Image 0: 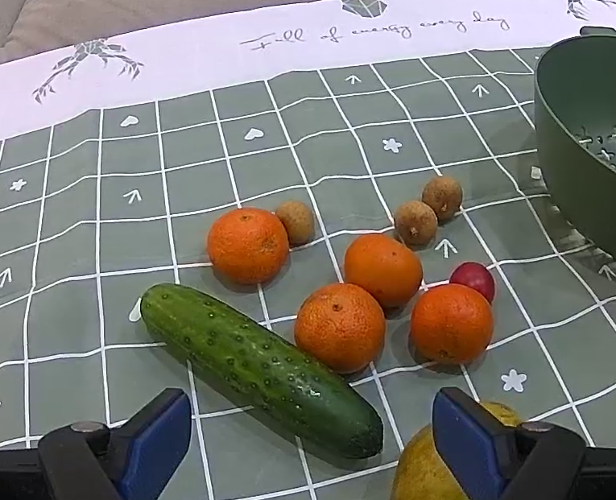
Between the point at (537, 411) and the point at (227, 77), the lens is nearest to the point at (537, 411).
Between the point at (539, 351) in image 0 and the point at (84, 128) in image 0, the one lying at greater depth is the point at (84, 128) in image 0.
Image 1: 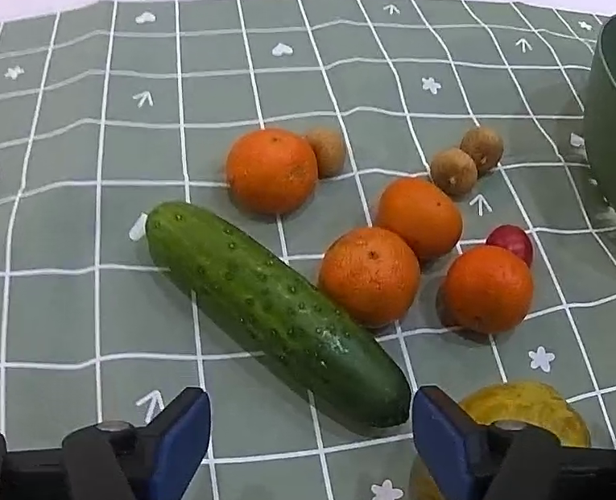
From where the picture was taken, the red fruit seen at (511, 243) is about 0.297 meters away.
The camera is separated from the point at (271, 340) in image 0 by 0.286 meters.
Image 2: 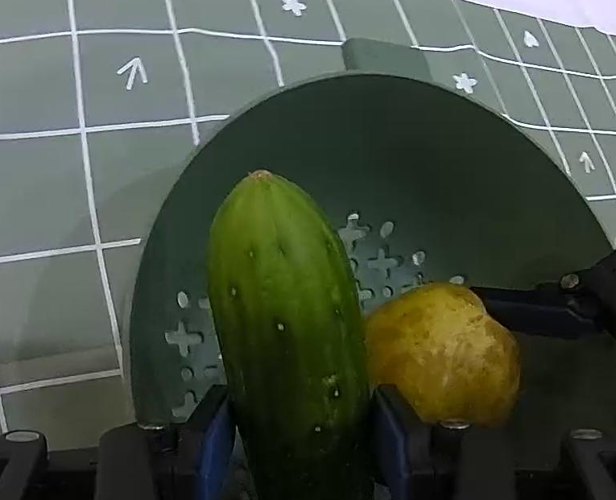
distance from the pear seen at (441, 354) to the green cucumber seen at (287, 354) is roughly 0.088 meters
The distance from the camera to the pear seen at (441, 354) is 0.191 meters.
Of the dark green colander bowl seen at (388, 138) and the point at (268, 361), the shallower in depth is the point at (268, 361).
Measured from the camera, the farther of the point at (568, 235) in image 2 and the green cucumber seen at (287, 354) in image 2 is the point at (568, 235) in image 2.
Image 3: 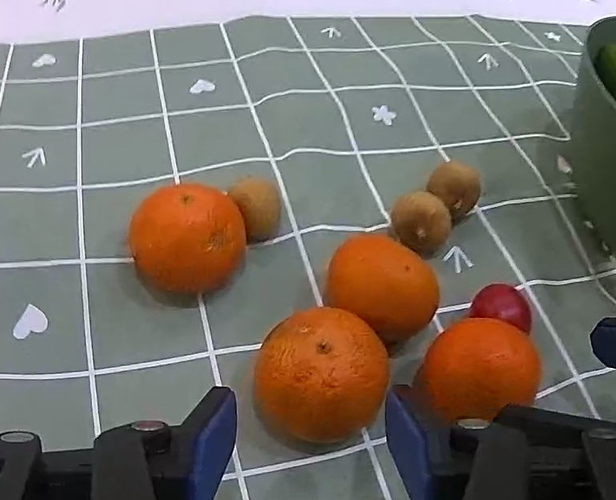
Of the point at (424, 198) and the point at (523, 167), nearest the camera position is the point at (424, 198).
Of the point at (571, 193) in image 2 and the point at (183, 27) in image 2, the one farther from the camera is the point at (183, 27) in image 2.
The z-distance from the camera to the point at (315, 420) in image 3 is 0.187 meters.
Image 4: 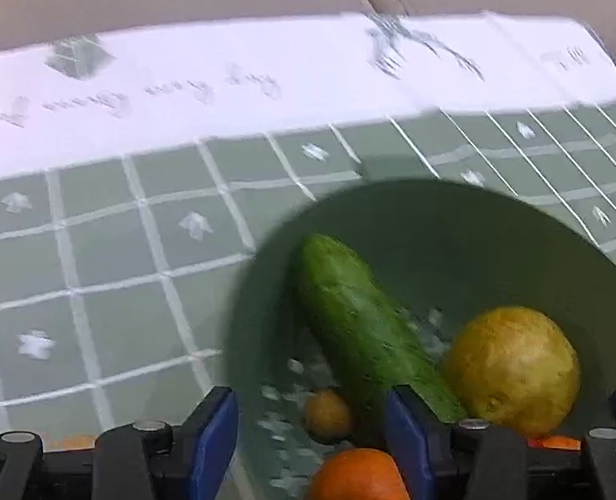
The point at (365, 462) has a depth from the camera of 0.214 meters.
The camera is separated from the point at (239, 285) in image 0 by 0.352 meters.
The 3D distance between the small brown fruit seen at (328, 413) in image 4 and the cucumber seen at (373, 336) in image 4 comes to 0.045 meters.
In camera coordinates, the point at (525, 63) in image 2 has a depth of 0.374 meters.
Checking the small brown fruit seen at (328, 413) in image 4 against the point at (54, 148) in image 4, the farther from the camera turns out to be the point at (54, 148) in image 4.
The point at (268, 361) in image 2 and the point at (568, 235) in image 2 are 0.157 meters apart.
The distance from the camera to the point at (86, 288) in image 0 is 0.344 meters.
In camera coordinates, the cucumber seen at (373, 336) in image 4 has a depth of 0.228 meters.
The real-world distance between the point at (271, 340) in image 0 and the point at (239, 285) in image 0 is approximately 0.074 meters.
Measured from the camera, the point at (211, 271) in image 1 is 0.256 meters away.
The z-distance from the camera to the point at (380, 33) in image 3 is 0.395 meters.
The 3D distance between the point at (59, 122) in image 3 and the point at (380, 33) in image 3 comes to 0.222 meters.
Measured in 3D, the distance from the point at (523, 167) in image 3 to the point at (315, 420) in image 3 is 0.200 meters.
